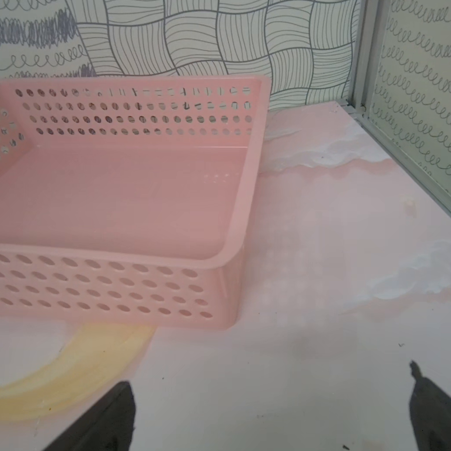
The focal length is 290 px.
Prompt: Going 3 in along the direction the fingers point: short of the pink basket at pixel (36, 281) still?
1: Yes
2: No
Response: 1

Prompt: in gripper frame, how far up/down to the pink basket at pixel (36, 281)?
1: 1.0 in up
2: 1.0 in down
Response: 2

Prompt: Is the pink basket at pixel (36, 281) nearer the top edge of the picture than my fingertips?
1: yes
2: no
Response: 1

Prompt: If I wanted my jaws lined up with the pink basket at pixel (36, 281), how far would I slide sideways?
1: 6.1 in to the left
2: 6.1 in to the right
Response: 1

